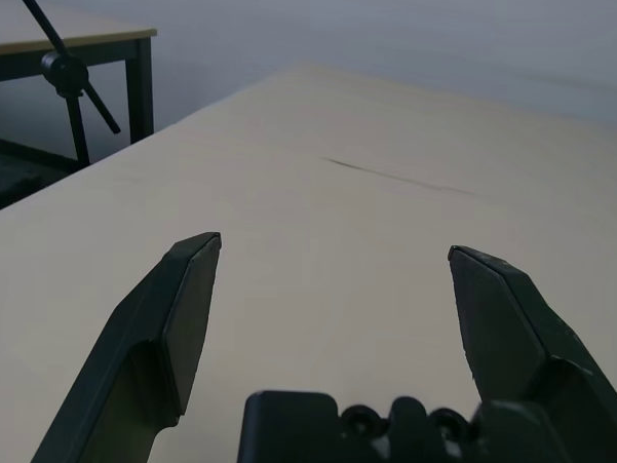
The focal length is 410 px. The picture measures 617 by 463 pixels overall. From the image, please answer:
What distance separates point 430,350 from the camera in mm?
214

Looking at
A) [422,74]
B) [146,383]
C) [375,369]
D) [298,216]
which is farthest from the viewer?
[422,74]

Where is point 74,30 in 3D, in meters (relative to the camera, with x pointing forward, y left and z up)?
(0.865, 0.497, 0.428)

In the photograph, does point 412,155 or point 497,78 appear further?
point 497,78

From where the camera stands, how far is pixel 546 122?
2.250 ft

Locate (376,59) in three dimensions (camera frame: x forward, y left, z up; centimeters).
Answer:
(113.9, -19.0, 48.2)

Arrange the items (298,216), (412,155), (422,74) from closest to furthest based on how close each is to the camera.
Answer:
(298,216)
(412,155)
(422,74)

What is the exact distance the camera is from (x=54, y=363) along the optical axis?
0.183 m

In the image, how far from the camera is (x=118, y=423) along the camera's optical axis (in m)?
0.067

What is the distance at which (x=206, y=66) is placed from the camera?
1423 mm

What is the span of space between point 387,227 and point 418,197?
0.073 meters

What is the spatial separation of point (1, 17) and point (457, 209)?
38.95 inches

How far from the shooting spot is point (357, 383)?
0.630 feet

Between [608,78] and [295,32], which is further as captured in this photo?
[295,32]

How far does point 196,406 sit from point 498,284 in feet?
0.450

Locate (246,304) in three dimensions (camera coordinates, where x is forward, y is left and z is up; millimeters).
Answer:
(232, 35, -42)

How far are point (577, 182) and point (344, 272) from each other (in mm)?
352

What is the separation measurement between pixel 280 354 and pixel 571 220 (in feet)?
1.031

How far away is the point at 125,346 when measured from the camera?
0.238 ft

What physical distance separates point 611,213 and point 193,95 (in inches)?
56.06

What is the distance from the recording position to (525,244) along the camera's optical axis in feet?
1.058

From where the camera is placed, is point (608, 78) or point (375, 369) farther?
point (608, 78)

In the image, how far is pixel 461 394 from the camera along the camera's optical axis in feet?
0.625
